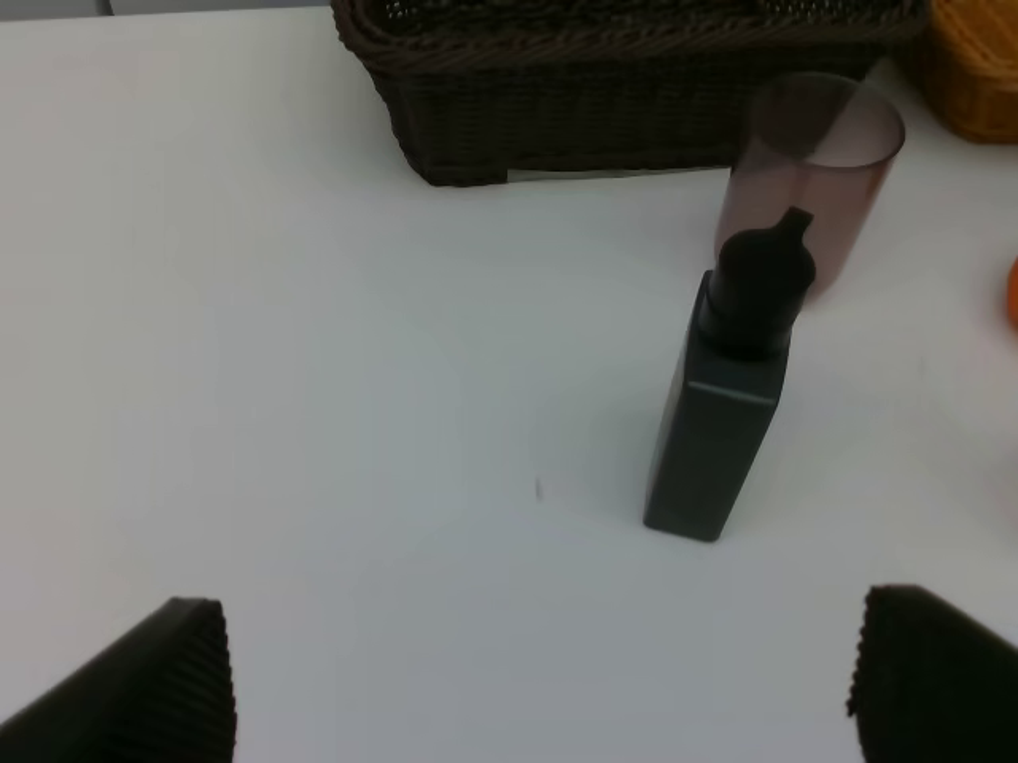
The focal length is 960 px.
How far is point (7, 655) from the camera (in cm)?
36.6
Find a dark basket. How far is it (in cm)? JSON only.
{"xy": [493, 86], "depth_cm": 46.8}
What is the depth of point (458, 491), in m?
0.420
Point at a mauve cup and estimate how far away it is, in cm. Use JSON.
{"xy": [824, 139], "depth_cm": 46.4}
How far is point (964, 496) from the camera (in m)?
0.432
